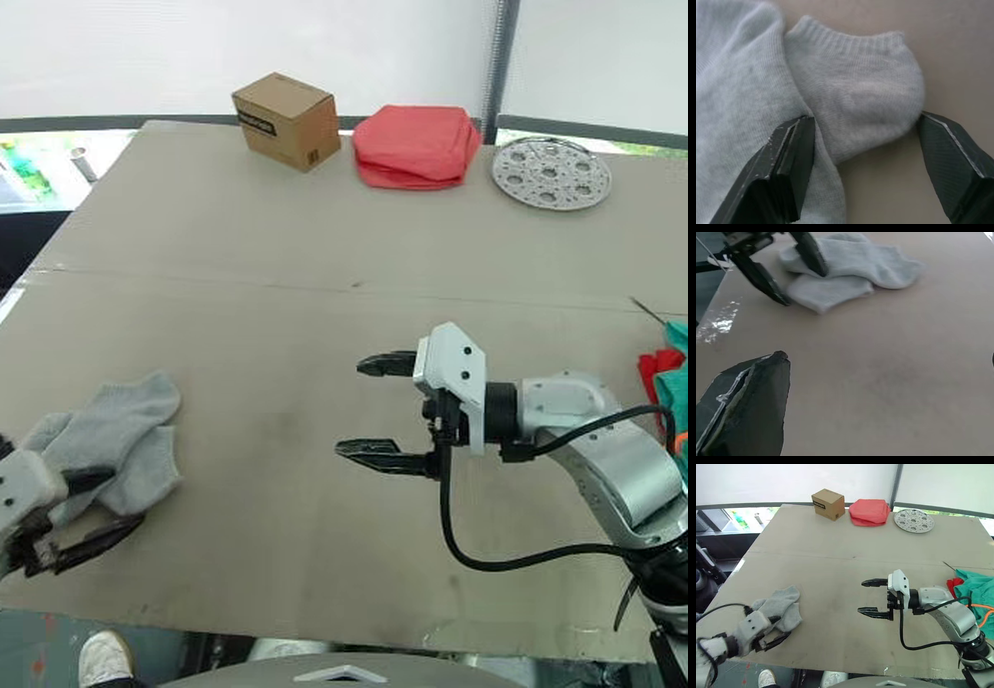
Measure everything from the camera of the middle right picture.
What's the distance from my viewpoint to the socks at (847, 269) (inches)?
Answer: That's 14.2 in.
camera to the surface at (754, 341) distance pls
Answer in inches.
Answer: 11.6 in from the camera.
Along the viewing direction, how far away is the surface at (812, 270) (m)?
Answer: I'd estimate 0.367 m.
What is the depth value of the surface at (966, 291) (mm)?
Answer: I'd say 329 mm.
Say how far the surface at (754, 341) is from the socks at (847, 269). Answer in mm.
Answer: Approximately 140 mm.
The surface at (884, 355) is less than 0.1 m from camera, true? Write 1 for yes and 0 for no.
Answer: 0
